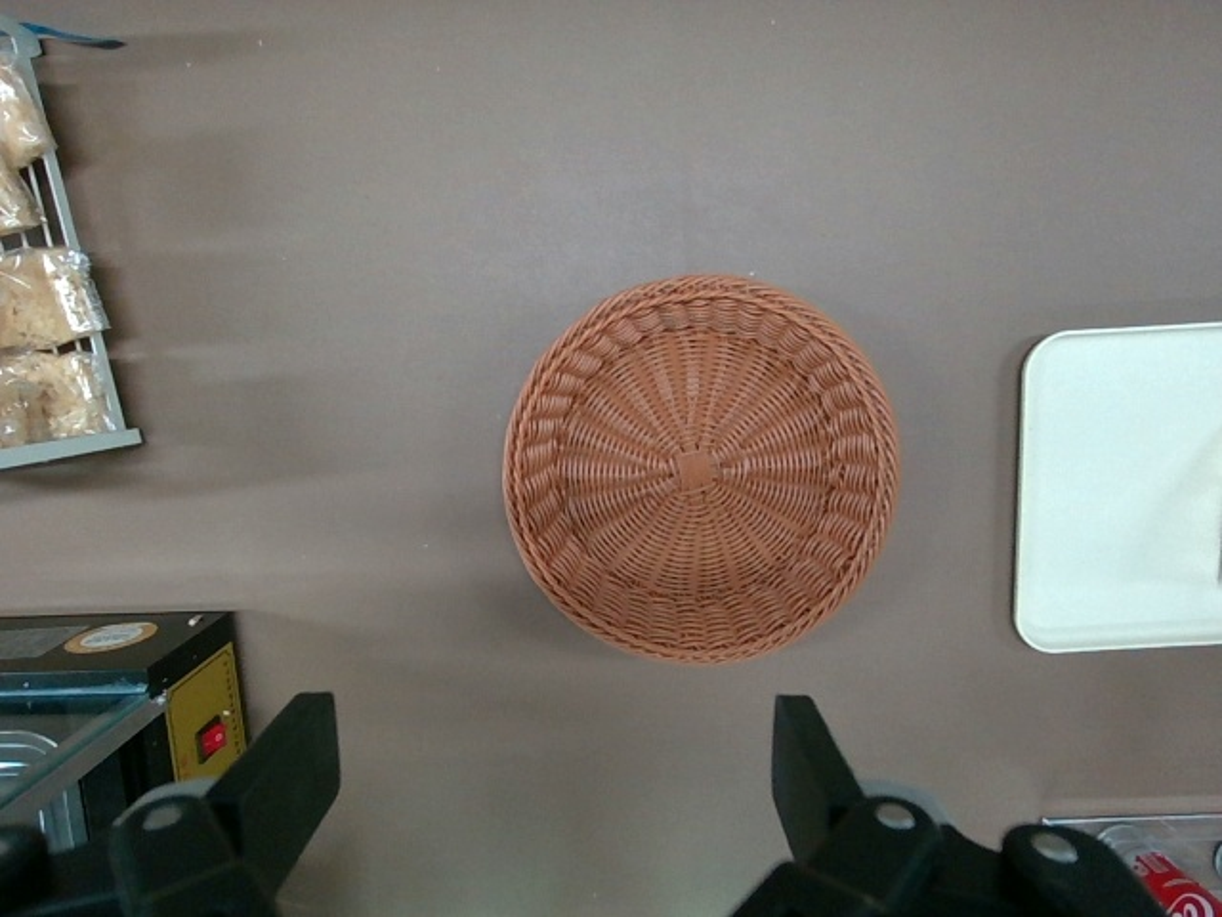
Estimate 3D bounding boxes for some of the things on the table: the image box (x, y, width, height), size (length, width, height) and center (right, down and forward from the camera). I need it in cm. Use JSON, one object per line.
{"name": "round wicker basket", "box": [504, 275, 393, 388], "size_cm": [28.4, 28.3, 5.7], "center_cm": [6.8, 1.2, 57.4]}

